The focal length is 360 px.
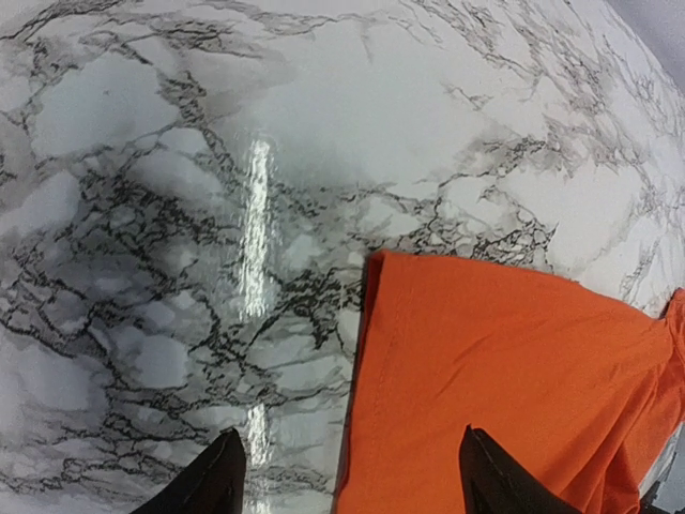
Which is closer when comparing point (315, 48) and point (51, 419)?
point (51, 419)

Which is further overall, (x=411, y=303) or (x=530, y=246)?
(x=530, y=246)

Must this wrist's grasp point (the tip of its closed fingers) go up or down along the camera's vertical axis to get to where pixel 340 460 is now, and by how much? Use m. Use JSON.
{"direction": "down", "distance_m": 0.037}

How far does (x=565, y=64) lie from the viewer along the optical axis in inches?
8.33

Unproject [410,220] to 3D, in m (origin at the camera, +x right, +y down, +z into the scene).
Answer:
(0.027, -0.019, 0.157)

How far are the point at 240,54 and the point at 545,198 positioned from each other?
0.608 feet

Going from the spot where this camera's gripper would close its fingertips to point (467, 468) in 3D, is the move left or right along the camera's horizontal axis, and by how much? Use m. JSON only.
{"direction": "right", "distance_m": 0.032}

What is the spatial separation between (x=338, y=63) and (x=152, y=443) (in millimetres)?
174

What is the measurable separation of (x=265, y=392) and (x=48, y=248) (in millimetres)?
100

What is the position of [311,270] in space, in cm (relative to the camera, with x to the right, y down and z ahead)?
(-1.4, 0.2, 13.9)

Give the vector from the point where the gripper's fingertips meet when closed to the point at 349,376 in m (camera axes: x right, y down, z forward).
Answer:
(-0.001, -0.006, 0.055)

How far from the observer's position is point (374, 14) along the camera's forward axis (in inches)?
5.72

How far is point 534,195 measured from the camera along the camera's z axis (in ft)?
0.63

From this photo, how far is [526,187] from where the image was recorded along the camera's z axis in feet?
0.62

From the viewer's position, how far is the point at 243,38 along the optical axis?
12.2 cm

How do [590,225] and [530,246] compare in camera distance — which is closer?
[530,246]

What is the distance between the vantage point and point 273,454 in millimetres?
136

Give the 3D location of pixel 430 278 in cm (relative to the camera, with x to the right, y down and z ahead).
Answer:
(3.7, 0.7, 16.0)

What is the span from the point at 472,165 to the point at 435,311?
0.08 meters

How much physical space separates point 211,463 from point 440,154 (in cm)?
15.4

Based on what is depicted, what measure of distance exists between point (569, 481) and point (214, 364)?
0.909 ft

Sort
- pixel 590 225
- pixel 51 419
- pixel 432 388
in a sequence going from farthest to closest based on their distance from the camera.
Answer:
pixel 590 225
pixel 432 388
pixel 51 419

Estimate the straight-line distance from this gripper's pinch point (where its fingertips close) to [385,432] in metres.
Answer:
0.07

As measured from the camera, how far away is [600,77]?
23.8cm

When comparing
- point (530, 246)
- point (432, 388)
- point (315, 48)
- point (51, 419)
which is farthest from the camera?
point (530, 246)

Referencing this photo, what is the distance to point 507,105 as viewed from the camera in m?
0.18

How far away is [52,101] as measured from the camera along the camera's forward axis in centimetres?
9.4
